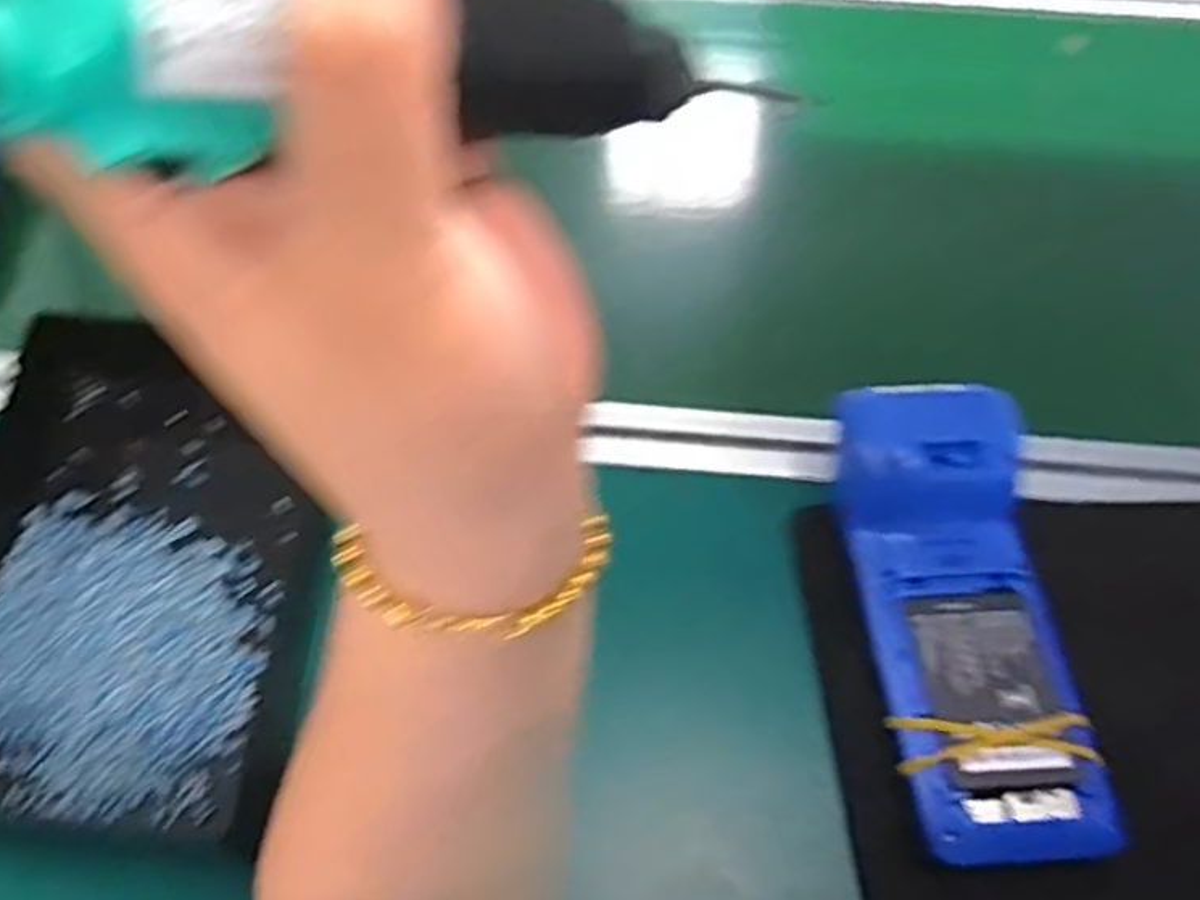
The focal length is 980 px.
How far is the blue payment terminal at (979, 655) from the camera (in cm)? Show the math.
Edge pixels: (906, 385), (1028, 864)
Actual size ≈ 22.7 cm
Apparent size = √((1028 - 906)² + (864 - 385)²) = 494 px
Distance from the camera = focal length × actual size / apparent size = 980 × 22.7 / 494 = 45.0 cm
